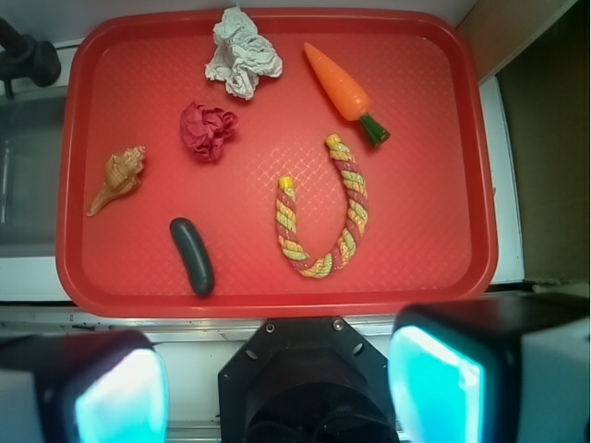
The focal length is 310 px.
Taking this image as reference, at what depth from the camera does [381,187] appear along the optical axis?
302 millimetres

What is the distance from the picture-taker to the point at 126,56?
12.00 inches

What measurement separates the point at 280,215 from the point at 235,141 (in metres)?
0.088

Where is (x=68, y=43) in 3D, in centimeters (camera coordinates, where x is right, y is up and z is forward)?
(-23.7, 20.3, 31.3)

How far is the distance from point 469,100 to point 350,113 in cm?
13.0

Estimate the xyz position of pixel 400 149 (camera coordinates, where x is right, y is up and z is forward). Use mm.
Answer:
(121, 78, 306)

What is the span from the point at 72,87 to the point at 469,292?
440 mm

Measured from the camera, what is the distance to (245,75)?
29.3 cm

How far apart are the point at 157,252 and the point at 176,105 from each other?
0.485 ft

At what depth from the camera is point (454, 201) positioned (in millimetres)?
304

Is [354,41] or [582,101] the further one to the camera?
[354,41]

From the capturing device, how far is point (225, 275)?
0.958ft

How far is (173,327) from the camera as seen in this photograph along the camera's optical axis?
0.943 feet

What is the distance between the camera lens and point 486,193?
29.0 cm

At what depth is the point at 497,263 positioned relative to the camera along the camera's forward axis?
0.937 ft

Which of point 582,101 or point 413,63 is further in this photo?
point 413,63

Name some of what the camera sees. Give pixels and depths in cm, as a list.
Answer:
- shell (118, 178): 28.2 cm
